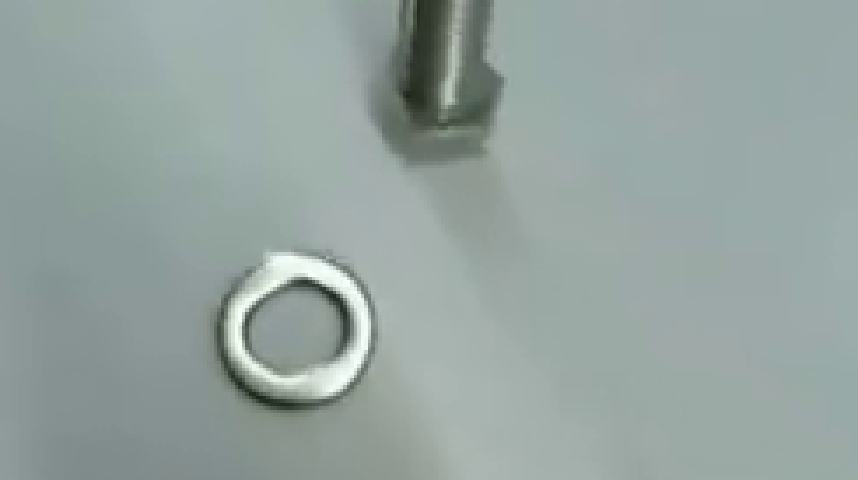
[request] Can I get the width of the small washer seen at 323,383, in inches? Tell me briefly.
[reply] 1.3 in, roughly.
